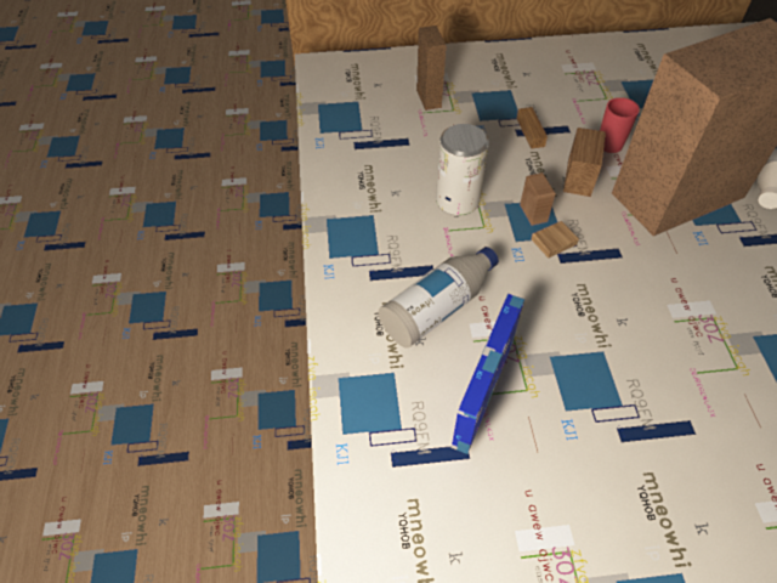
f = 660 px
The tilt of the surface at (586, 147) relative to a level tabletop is 0 deg.
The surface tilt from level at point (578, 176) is 90 deg.
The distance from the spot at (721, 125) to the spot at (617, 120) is 21.3 centimeters.
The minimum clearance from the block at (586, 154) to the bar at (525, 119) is 4.3 centimeters.
